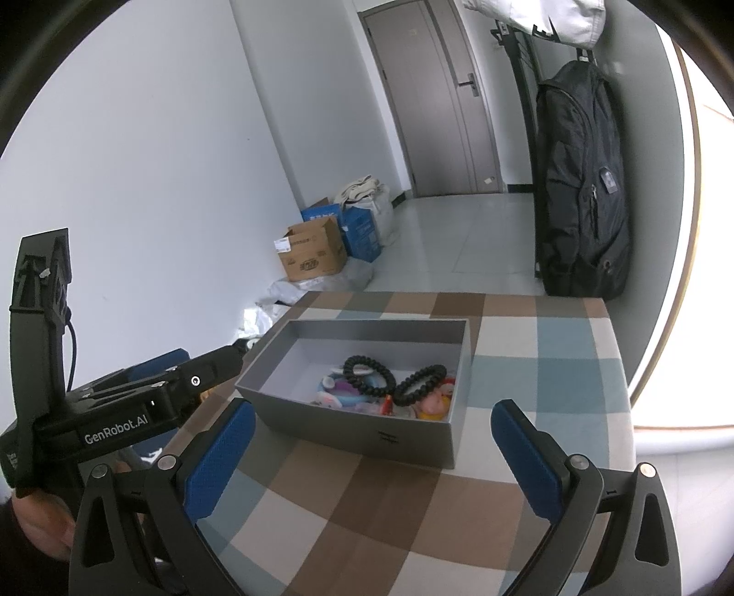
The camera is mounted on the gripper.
Query: depth from camera for the point at (543, 175)
Answer in a sentence.
Result: It's 37.4 cm away.
Query: Give me the depth of the point at (304, 311). Tell me briefly.
Result: About 41.6 cm from the camera.
Query: From the camera, how far is the point at (293, 218)? Tell me briefly.
Result: Depth: 133.1 cm.
Query: How far apart, point to point, are the point at (543, 175) and the point at (518, 121)? Answer in a sentence.
Result: My estimate is 199.4 cm.
Query: What's the z-distance of the point at (393, 171) from the camera? Tell me briefly.
Result: 228.5 cm, roughly.
